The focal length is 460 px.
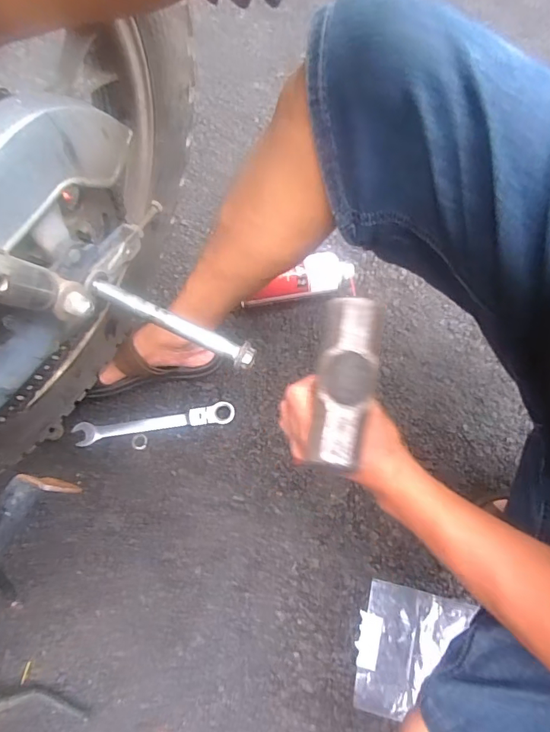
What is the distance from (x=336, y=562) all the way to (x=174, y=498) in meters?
0.25

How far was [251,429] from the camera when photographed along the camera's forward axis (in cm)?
69.8

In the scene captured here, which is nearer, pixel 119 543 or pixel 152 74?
pixel 152 74

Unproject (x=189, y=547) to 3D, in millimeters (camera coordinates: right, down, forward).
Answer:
(-122, 262, 621)

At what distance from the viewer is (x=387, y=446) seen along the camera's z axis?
38.7cm

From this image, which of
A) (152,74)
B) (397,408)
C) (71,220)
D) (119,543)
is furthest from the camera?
(397,408)

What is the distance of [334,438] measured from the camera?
300 mm

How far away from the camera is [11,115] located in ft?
0.98

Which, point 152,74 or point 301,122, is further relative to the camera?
point 152,74

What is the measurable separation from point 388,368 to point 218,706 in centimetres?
54.0

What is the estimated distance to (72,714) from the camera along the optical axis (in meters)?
0.52

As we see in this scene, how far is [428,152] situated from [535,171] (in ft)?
0.28

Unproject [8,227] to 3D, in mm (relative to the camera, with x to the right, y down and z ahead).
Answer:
(-176, -87, 309)

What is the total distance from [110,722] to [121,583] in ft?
0.55

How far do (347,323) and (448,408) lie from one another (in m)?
0.46

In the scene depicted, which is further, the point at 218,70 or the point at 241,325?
the point at 218,70

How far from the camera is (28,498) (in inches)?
12.29

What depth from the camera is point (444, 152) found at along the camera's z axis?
0.37 meters

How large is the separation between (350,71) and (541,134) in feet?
0.49

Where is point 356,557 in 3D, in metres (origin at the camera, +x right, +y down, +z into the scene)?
(0.114, 0.275, 0.625)

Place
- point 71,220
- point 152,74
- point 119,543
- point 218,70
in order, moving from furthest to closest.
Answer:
point 218,70, point 119,543, point 152,74, point 71,220

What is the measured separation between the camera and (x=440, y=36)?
35.0 cm

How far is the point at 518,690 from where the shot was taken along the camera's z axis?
0.35m
